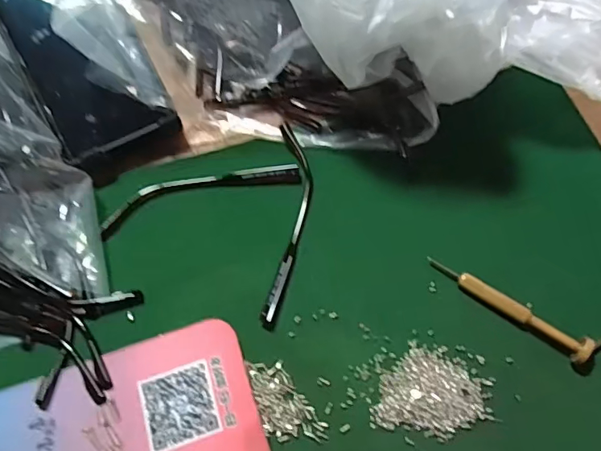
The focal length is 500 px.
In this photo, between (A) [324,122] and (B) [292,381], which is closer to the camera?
(B) [292,381]

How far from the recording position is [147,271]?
30.3 cm

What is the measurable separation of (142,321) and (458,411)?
0.600 feet

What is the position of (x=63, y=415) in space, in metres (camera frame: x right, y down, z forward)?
(-0.128, 0.103, 0.268)

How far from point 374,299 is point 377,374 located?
0.042 m

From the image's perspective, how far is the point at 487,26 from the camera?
25.2 centimetres

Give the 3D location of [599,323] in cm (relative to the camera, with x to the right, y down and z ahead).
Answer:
(16.9, 5.5, 28.7)

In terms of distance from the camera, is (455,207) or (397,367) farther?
(455,207)

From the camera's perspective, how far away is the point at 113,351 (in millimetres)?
282

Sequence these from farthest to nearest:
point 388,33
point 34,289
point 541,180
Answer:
point 541,180, point 34,289, point 388,33

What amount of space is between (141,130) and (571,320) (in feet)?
0.929

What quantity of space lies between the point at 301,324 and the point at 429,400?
0.262 ft

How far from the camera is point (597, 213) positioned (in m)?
0.310

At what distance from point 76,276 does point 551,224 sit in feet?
0.948

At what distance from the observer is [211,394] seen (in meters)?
0.268

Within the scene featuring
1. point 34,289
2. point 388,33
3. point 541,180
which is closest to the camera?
point 388,33

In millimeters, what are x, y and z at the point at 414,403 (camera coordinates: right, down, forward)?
(61, 94, 268)

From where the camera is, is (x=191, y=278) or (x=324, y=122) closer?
(x=191, y=278)

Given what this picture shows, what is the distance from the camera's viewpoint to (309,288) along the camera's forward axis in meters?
0.297

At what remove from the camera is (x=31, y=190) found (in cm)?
30.8

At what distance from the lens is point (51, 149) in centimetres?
30.8

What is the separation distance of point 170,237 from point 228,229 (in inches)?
1.41

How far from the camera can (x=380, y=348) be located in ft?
0.928
